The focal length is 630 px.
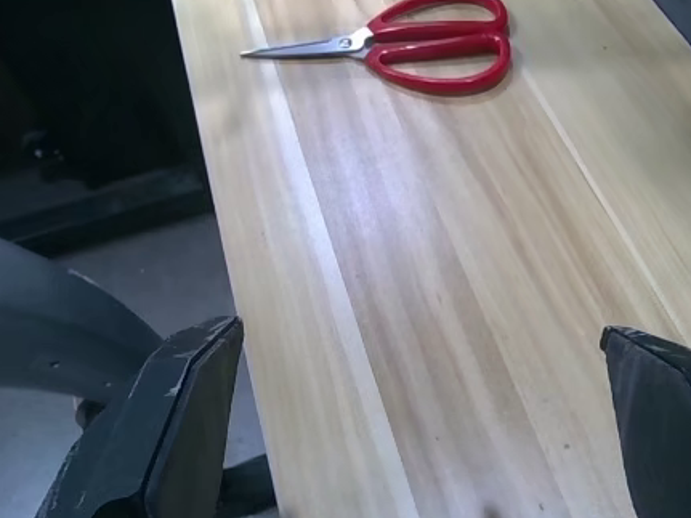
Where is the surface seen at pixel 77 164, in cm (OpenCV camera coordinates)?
(-47.9, -16.8, 117.4)

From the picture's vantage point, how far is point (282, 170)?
36.0cm

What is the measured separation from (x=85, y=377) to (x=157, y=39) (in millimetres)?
572

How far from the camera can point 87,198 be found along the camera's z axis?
3.638 ft

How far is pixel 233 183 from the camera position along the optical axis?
1.174 ft

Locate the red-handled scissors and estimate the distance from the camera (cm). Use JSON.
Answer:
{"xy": [398, 47], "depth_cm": 40.0}

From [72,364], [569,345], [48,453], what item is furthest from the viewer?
[48,453]

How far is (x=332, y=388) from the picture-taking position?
0.284 meters

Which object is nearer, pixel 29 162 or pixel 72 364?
pixel 72 364

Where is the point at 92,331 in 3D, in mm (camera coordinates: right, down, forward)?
(-186, 53, 472)

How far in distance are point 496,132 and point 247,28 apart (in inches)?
7.21

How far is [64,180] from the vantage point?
124.3 centimetres

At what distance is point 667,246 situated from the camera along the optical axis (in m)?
0.310

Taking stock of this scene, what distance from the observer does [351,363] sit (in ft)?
0.953

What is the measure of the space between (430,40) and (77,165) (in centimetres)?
93.3

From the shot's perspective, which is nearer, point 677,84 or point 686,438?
point 686,438

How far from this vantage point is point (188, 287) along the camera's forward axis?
1098mm

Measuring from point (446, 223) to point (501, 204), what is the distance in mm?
31
